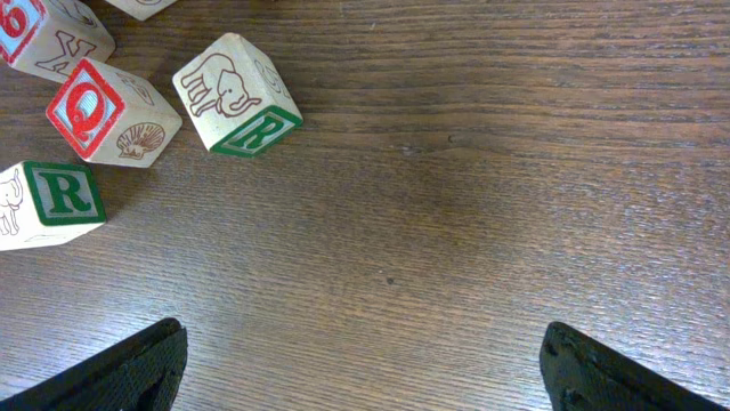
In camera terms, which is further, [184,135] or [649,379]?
[184,135]

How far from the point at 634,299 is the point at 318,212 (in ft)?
0.39

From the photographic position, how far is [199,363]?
0.553 ft

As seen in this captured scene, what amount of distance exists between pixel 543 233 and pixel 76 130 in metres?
0.18

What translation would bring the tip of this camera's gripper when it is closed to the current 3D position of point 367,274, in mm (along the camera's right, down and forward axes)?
(3, -7, 54)

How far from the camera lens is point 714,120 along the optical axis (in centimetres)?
12.1

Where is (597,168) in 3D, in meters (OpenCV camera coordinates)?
(0.083, -0.013, 0.129)

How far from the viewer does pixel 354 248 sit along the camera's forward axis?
5.93 inches

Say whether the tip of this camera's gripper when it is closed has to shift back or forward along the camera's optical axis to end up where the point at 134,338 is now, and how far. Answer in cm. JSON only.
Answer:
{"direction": "back", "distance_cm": 1.7}

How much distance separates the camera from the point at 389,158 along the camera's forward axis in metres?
0.15

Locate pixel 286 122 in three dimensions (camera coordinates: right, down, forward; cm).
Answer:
(-2.9, -3.2, 14.6)

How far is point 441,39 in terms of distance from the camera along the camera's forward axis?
0.14m

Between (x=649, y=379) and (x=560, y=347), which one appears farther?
(x=560, y=347)

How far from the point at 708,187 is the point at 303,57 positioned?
0.15 meters

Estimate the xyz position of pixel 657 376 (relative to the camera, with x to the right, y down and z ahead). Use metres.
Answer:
(0.053, 0.031, 0.065)

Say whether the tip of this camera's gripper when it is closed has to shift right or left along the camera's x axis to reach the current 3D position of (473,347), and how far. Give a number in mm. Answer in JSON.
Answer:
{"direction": "right", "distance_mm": 43}

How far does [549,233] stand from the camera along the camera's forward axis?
0.13 metres

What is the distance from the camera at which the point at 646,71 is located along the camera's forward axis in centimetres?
12.5

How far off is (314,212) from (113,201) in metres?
0.10

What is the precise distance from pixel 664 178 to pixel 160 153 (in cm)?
20.3

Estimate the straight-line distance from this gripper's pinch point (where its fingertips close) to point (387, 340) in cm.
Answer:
5.7

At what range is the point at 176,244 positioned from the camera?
171 mm

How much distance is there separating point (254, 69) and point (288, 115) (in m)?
0.02

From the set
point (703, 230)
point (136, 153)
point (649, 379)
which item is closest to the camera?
point (649, 379)

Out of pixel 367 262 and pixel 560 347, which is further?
pixel 367 262

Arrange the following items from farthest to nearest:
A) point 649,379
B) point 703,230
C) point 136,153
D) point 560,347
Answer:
point 136,153
point 703,230
point 560,347
point 649,379

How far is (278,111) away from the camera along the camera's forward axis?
134mm
